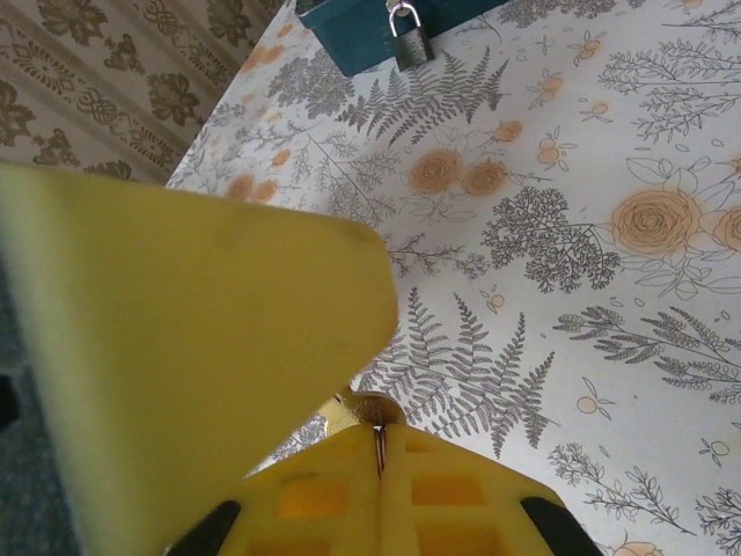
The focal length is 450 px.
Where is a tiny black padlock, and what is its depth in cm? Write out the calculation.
Location: (412, 49)
Edges: (393, 39), (423, 28)
Size in pixels = √((423 − 393)² + (39 − 28)²) = 32 px
True size ≈ 2.6 cm
Depth = focal length × true size ÷ size in pixels = 450 × 2.6 ÷ 32 = 36.6 cm
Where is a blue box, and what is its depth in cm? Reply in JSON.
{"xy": [351, 28], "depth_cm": 39.1}
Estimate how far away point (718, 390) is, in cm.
19.4
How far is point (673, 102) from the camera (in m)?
0.260
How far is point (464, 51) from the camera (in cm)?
37.0
